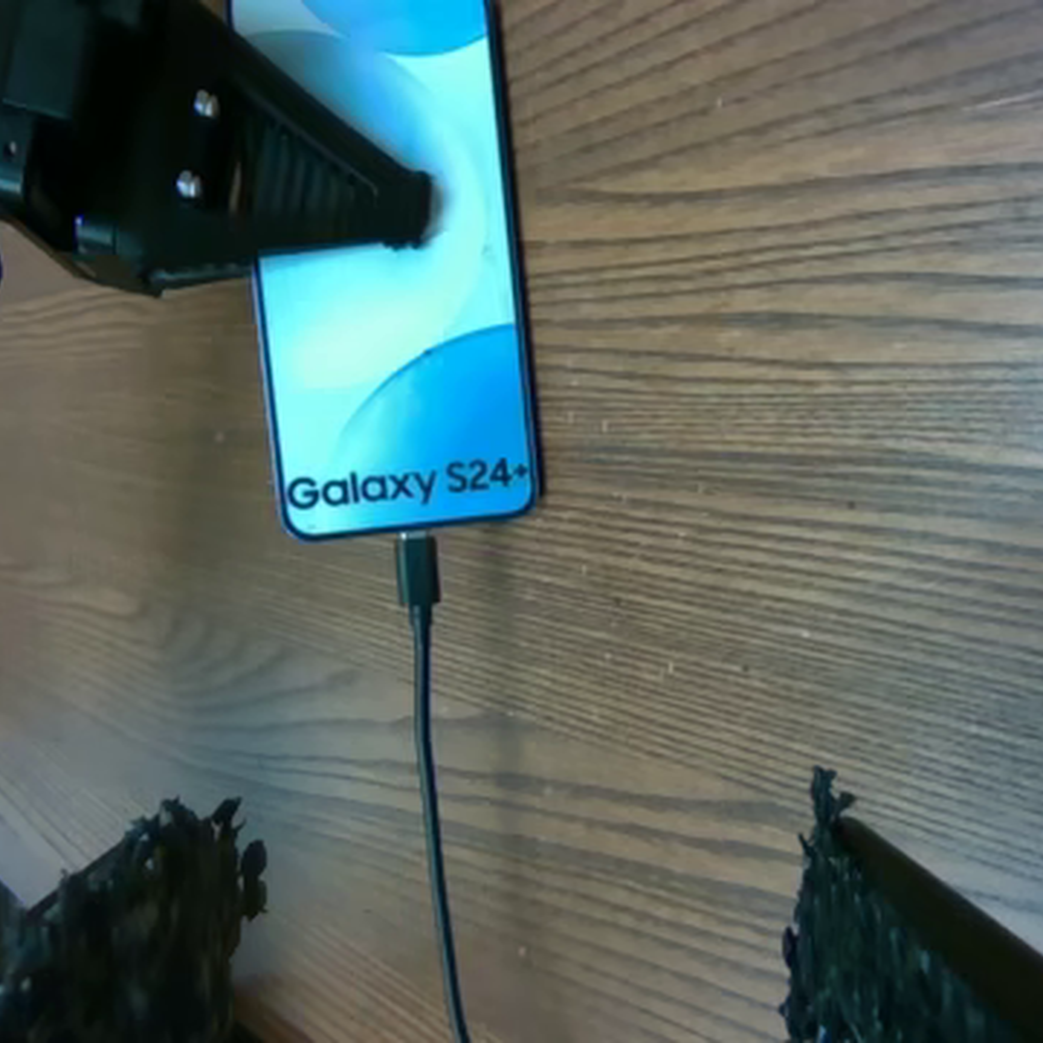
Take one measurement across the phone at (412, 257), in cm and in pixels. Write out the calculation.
True size ~ 7.8 cm
Endpoints: (257, 271), (517, 249)
Size in pixels = sqrt((517 - 257)**2 + (271 - 249)**2) = 261 px
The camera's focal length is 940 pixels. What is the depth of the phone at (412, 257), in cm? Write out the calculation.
Depth = focal length * true size / size in pixels = 940 * 7.8 / 261 = 28.1 cm
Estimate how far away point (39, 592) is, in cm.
58.2
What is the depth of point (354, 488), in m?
0.285
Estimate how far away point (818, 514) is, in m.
0.227
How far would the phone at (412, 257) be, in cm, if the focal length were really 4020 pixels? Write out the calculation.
Depth = focal length * true size / size in pixels = 4020 * 7.8 / 261 = 120.1 cm
